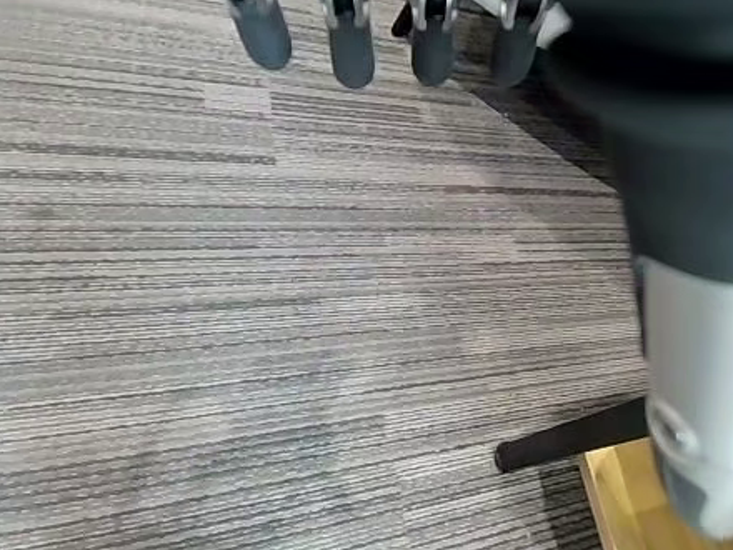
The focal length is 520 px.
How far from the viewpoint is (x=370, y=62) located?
0.161m

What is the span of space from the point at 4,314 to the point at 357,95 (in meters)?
0.426

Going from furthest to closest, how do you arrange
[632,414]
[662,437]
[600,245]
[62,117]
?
[600,245]
[62,117]
[632,414]
[662,437]

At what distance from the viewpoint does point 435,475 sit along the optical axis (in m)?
0.476

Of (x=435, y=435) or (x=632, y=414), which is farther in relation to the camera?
(x=435, y=435)

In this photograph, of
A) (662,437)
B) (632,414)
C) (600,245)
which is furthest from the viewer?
(600,245)

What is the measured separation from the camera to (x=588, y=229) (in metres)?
0.675

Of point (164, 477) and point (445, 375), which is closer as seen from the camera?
point (164, 477)

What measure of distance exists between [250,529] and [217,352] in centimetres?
14.4

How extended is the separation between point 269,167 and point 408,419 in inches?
11.72

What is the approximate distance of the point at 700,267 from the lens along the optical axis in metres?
0.066

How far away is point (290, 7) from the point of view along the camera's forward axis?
2.210 feet

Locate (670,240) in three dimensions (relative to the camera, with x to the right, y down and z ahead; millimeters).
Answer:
(40, -5, 66)

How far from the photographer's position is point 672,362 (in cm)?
8.2

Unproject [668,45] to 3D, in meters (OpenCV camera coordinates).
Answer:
(0.031, -0.024, 0.051)

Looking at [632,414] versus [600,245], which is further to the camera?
[600,245]

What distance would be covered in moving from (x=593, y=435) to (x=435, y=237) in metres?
0.286

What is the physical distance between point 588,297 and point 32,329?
22.21 inches

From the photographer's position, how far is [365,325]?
20.50 inches

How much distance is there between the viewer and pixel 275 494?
436mm

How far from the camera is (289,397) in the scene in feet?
1.542

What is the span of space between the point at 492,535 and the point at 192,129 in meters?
0.490

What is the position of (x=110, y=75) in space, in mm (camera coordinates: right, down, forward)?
(-254, -201, 550)
